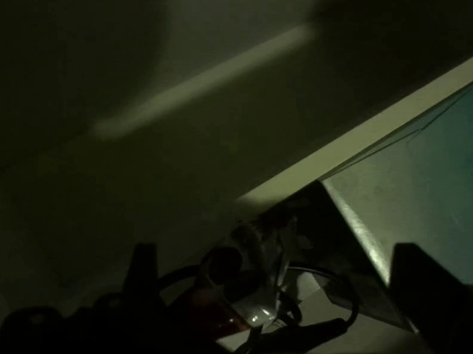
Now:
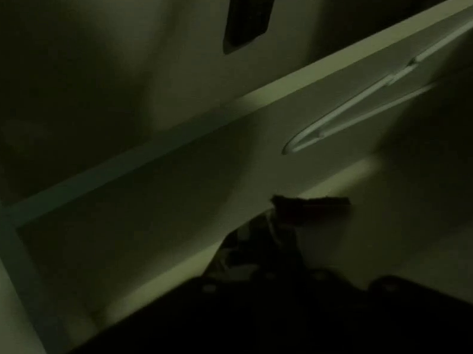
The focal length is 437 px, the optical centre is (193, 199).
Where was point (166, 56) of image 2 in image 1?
out of view
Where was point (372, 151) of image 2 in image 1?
[307, 18]
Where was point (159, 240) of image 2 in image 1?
[58, 78]
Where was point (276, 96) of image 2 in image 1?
out of view
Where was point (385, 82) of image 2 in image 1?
out of view
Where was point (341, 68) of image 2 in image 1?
out of view
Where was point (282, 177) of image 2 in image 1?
[201, 21]
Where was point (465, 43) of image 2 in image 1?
out of view
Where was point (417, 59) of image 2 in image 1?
out of view
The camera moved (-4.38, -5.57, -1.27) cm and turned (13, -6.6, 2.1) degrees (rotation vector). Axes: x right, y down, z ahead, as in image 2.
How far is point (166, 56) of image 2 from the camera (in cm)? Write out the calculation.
Match in image 1: out of view, so can't triangulate
Estimated depth ≈ 51.3 cm
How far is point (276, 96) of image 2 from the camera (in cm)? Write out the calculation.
Match in image 1: out of view, so can't triangulate
Estimated depth ≈ 28.4 cm
